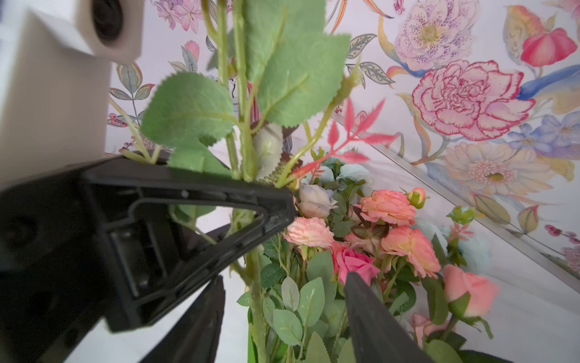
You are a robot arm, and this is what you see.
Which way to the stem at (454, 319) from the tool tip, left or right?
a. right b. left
a. right

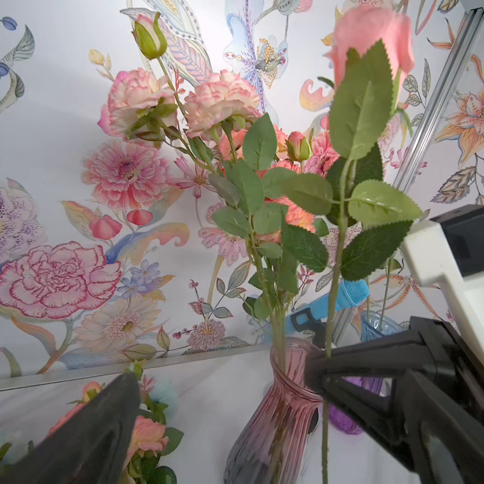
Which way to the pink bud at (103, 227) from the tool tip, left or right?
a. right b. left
b. left

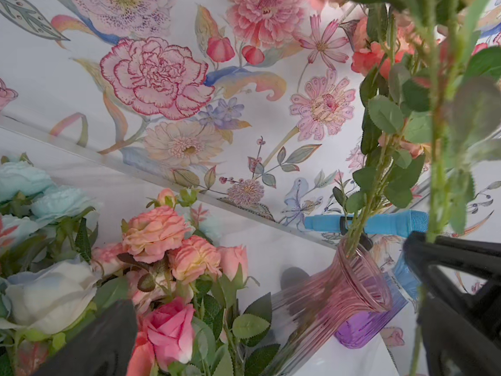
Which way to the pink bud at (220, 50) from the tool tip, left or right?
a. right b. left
b. left

